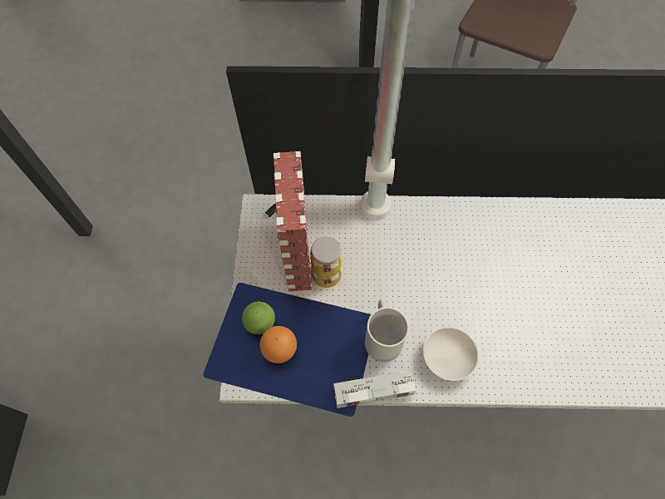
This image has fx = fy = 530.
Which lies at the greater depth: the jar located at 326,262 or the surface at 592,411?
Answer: The surface at 592,411.
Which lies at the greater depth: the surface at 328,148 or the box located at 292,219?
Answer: The surface at 328,148.
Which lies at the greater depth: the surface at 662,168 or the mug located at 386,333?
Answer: The surface at 662,168.
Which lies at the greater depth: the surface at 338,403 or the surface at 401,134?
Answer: The surface at 401,134.
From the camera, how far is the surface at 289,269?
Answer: Approximately 1.18 m.
